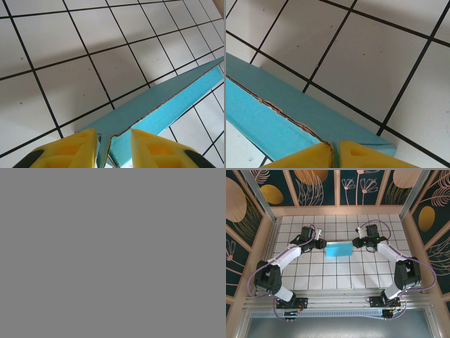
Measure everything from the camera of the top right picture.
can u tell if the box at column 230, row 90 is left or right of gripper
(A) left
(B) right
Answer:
A
